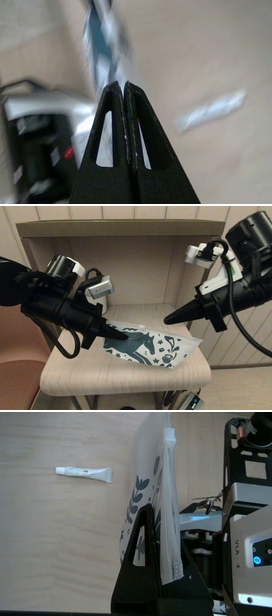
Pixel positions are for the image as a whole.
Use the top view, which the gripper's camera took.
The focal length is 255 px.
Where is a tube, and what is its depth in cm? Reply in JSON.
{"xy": [210, 109], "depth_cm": 27.0}
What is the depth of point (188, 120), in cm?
26.9
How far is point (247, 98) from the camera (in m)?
0.270
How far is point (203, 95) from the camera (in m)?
0.278
